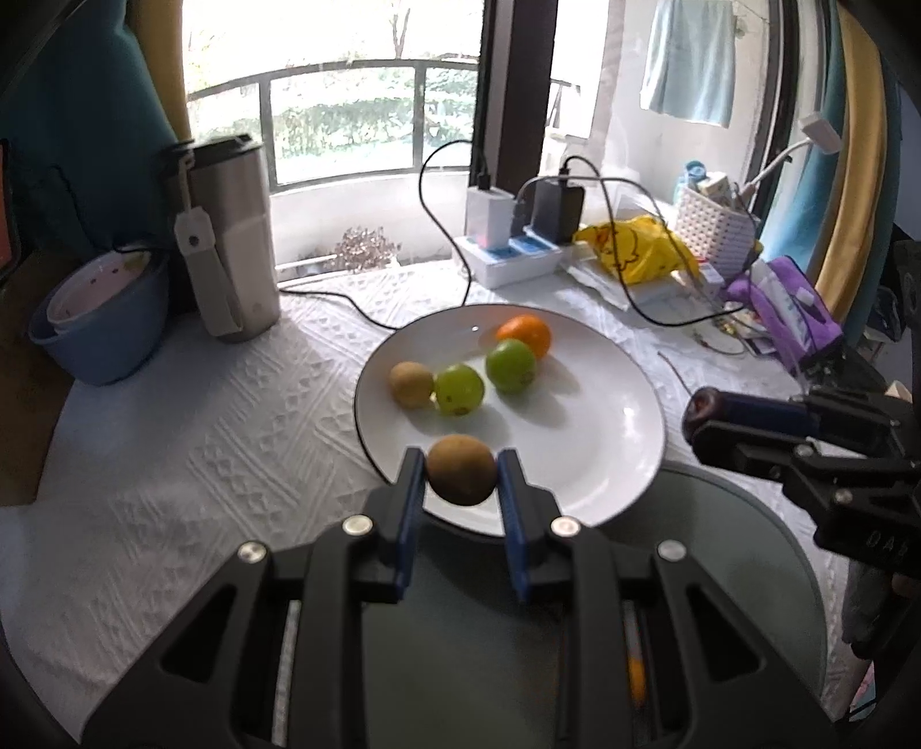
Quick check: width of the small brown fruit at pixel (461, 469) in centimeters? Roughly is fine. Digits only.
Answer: 2
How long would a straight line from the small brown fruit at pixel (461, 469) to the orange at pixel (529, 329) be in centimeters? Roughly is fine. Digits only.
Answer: 14
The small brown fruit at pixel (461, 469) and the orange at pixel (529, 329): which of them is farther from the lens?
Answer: orange
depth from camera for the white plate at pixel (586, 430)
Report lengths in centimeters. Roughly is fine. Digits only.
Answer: 20
